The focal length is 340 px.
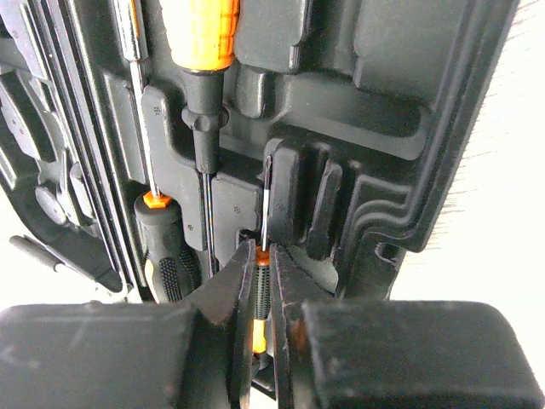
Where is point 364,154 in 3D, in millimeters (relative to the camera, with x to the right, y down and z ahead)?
(31, -17, 107)

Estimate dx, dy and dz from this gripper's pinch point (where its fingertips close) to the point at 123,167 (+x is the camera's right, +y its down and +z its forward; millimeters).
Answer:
(-69, -38, 16)

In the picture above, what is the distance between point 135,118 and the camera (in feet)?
0.471

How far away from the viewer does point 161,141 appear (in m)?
0.141

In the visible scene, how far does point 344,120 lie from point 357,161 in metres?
0.016

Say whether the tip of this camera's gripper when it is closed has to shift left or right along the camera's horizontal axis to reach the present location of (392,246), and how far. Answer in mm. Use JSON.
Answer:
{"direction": "right", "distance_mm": 40}

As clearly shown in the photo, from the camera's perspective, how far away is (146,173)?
0.161m

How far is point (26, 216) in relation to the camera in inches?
11.15

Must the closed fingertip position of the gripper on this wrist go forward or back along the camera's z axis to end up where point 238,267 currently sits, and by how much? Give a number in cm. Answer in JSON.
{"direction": "back", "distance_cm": 4.1}

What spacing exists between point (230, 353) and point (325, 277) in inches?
3.59

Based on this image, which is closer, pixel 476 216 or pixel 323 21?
pixel 323 21

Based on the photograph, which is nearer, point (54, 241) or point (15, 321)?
point (15, 321)

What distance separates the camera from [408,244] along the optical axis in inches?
3.66

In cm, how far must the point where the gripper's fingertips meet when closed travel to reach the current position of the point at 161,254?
6.4

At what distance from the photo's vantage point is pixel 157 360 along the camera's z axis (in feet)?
0.105

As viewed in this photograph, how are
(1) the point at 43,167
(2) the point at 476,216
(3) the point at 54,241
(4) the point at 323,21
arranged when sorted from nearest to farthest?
1. (4) the point at 323,21
2. (2) the point at 476,216
3. (1) the point at 43,167
4. (3) the point at 54,241

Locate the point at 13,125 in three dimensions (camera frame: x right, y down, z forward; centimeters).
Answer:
(-17.1, -5.5, 22.2)

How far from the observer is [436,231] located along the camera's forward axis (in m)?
0.124

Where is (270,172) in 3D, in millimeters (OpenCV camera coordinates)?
(1, -13, 122)

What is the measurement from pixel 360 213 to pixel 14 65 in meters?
0.233

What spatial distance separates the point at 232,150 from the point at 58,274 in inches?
15.46

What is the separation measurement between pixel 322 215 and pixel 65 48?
12.0 centimetres

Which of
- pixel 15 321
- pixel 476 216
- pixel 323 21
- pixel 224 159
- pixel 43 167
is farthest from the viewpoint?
pixel 43 167

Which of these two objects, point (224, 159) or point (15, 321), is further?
point (224, 159)

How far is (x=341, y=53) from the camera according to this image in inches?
3.68

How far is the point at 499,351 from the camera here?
3.1 cm

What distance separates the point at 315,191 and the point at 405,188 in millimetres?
32
